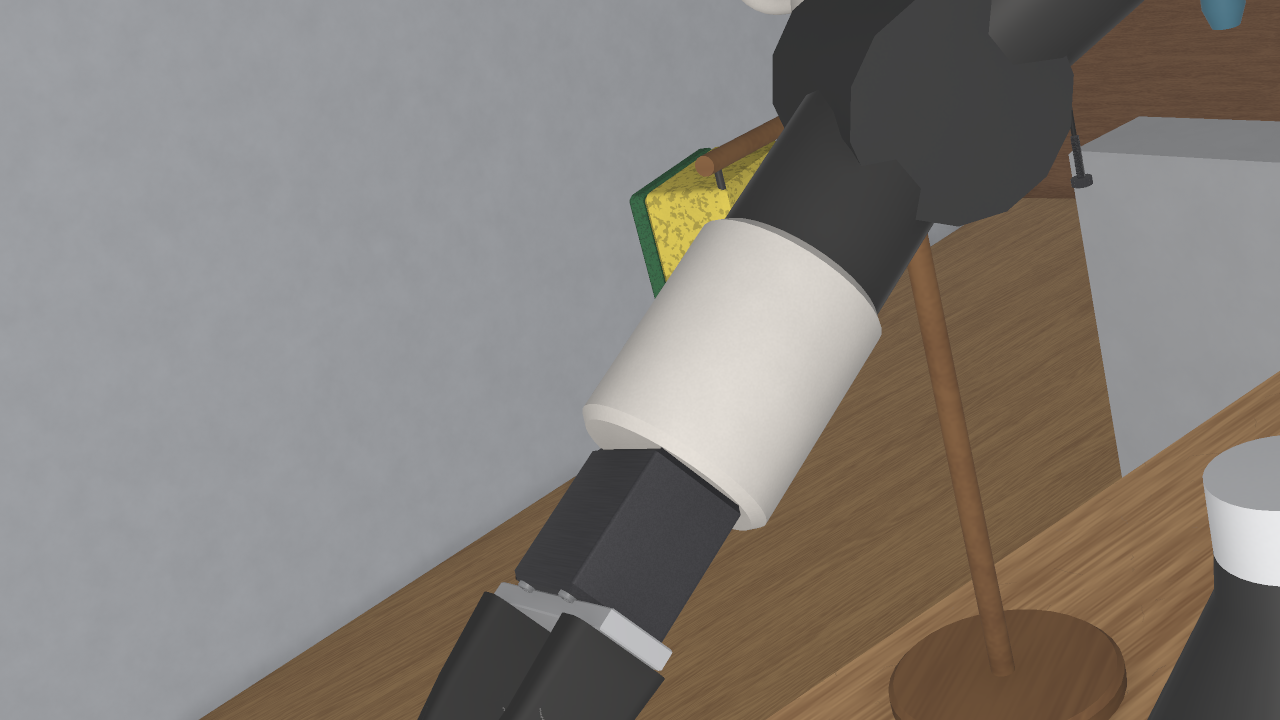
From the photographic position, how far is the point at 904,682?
2.615 feet

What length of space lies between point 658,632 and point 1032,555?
1.752 ft

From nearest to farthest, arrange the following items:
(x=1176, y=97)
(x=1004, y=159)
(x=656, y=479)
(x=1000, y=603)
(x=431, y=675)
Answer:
(x=656, y=479), (x=1004, y=159), (x=1000, y=603), (x=431, y=675), (x=1176, y=97)

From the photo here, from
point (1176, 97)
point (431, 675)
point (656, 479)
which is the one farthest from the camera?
point (1176, 97)

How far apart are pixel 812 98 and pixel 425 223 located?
2.69m

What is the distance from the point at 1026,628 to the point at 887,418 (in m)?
2.51

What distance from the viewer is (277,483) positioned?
9.652ft

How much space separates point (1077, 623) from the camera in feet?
2.65

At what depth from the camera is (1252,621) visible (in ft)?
1.00

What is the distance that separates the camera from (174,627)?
282.6 centimetres

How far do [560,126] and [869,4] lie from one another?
9.509 feet

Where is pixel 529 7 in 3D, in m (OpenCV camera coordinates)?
(-0.221, -0.704, 3.241)

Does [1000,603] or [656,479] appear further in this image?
[1000,603]

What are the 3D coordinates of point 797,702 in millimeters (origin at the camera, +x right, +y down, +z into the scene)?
(81, 175, 829)

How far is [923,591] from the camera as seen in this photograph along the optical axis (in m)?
2.65

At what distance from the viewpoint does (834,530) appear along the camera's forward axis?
115.13 inches

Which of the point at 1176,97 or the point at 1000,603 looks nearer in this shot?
the point at 1000,603

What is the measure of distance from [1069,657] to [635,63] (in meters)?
2.79

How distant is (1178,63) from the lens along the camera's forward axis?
3.90 meters

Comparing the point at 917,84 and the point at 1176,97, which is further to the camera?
the point at 1176,97

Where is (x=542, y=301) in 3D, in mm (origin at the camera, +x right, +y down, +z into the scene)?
(-200, -120, 3331)

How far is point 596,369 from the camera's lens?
345.0 cm

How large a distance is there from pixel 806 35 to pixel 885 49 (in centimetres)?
5.1
